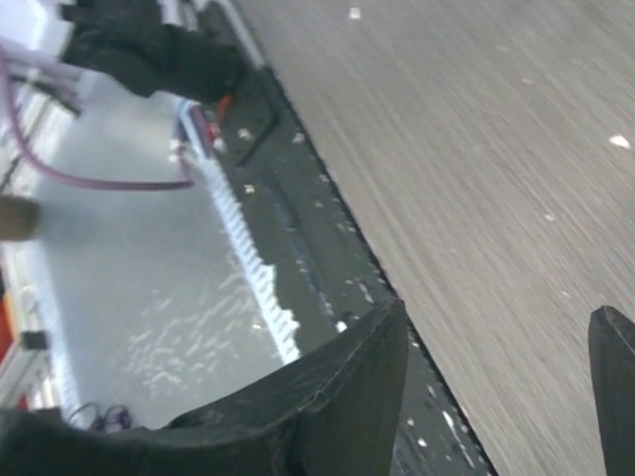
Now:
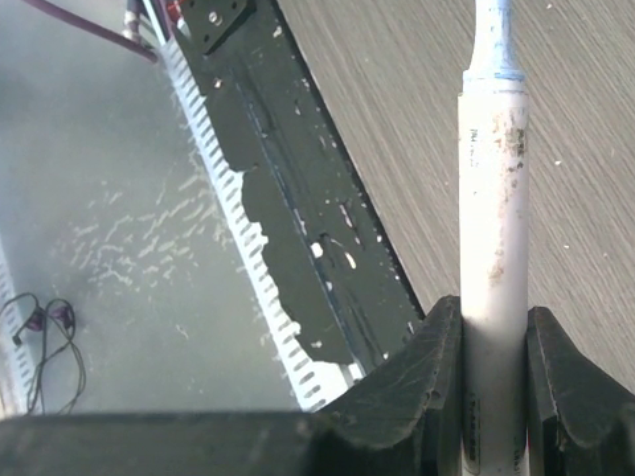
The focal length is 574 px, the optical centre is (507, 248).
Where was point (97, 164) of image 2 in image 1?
[149, 276]
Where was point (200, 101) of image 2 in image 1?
[235, 207]
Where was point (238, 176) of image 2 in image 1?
[270, 269]
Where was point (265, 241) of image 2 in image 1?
[296, 326]
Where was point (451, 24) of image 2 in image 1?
[445, 109]
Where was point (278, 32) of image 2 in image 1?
[298, 138]
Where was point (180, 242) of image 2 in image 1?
[222, 337]
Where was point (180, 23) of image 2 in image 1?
[217, 142]
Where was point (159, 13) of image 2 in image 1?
[199, 137]
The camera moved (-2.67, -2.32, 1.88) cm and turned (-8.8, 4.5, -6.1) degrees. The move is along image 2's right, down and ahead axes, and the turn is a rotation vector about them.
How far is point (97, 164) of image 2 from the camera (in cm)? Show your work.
Same point in image 1: (149, 276)
Lens distortion: too large to triangulate
Estimated depth ≈ 55.6 cm
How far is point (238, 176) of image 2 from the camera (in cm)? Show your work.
Same point in image 1: (270, 269)
Lens distortion: small
With the camera's turn undone = (270, 269) rotated by (8.8, -4.5, 6.1) degrees = (217, 151)
Shift in y = 151 - 176 = -25 px
Pixels from centre = 151 - 248 = -97 px
Depth = (focal length × move down - pixels from centre × move ahead) / shift = (574 × (-2.32) - (-97) × 1.88) / (-25) = (-1331.68 - (-182.36)) / (-25) = -1149.32 / (-25) = 46.0 cm
